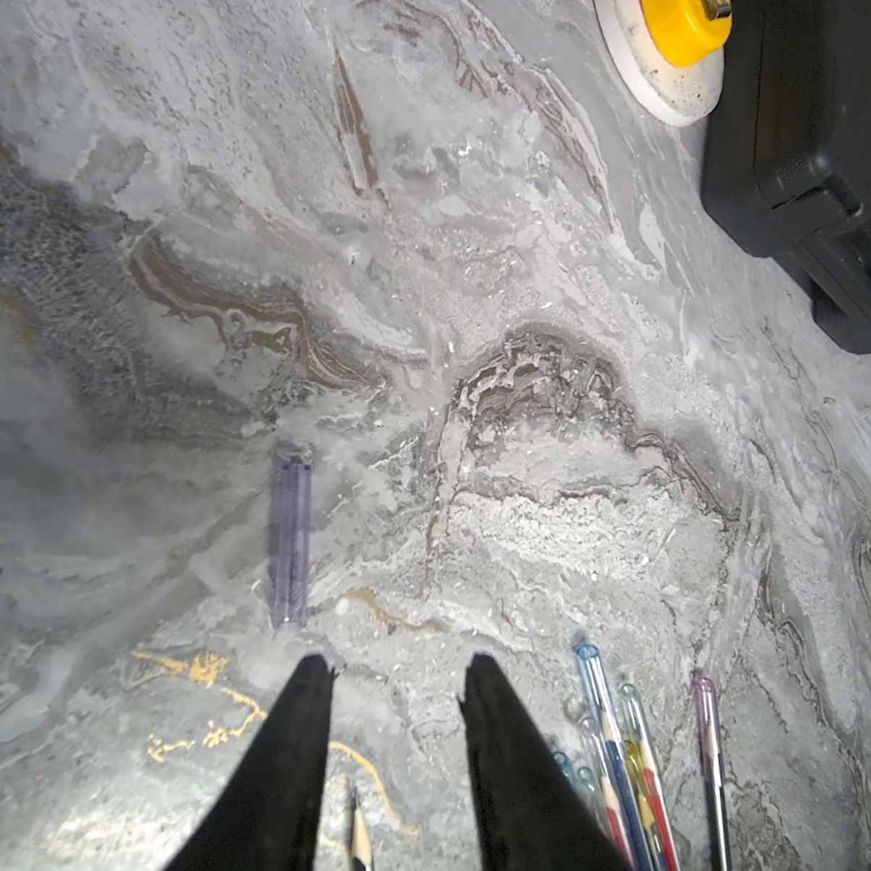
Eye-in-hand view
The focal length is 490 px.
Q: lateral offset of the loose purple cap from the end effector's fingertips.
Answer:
0.035 m to the left.
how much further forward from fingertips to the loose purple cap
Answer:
0.059 m.
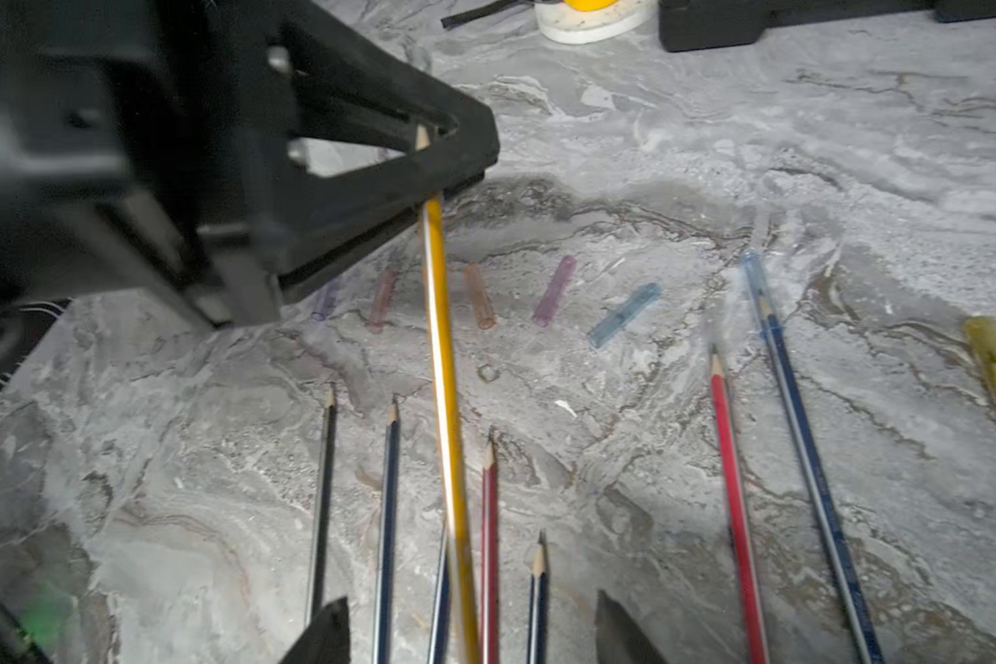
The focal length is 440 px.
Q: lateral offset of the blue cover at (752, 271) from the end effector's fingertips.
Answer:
0.150 m to the right.
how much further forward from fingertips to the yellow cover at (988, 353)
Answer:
0.117 m.
